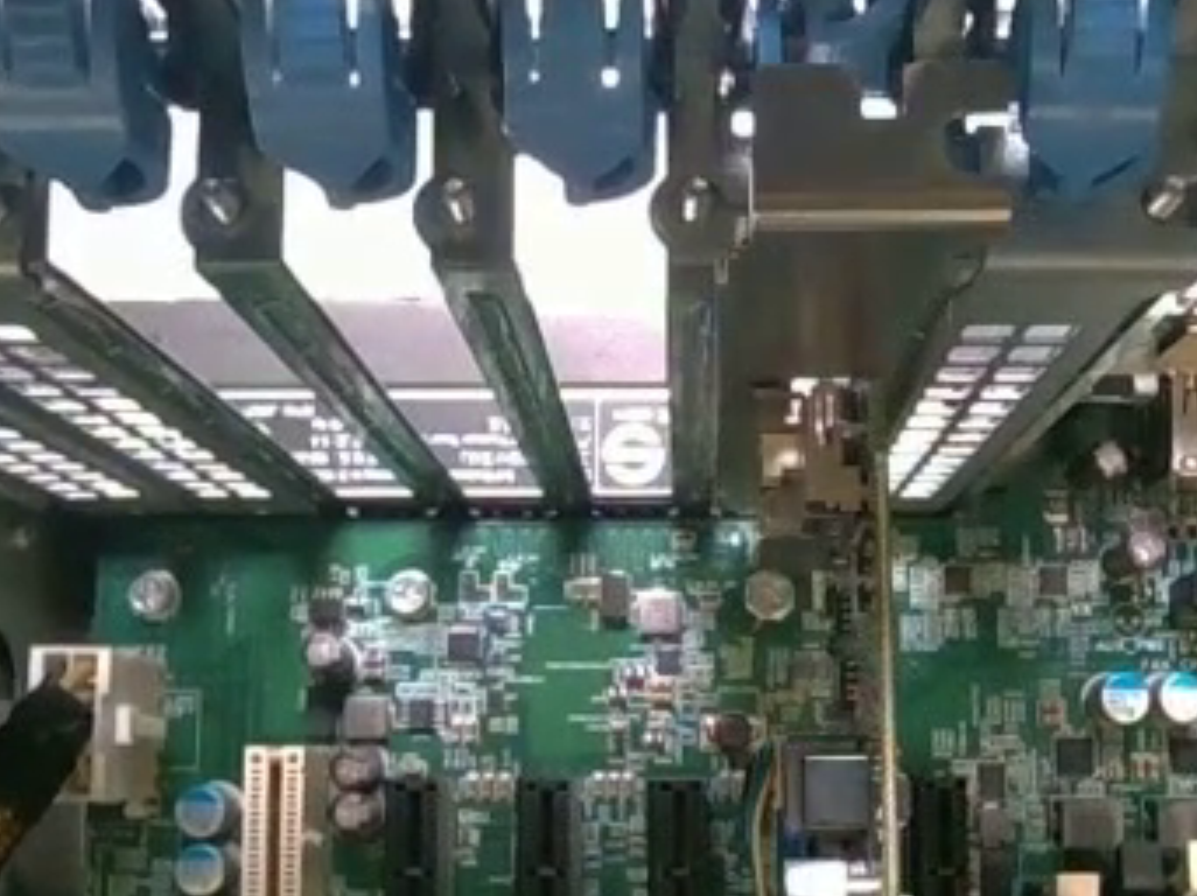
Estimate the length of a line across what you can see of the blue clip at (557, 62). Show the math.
True size ≈ 1.1 cm
Edges: (503, 64), (650, 61)
Apparent size = √((650 − 503)² + (64 − 61)²) = 147 px
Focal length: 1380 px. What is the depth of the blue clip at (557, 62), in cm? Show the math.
Depth = focal length × true size ÷ apparent size = 1380 × 1.1 ÷ 147 = 10.3 cm
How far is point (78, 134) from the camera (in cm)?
10.8
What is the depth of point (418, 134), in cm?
11.6
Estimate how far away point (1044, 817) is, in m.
0.223
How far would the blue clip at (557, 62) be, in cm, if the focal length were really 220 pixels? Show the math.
Depth = focal length × true size ÷ apparent size = 220 × 1.1 ÷ 147 = 1.6 cm
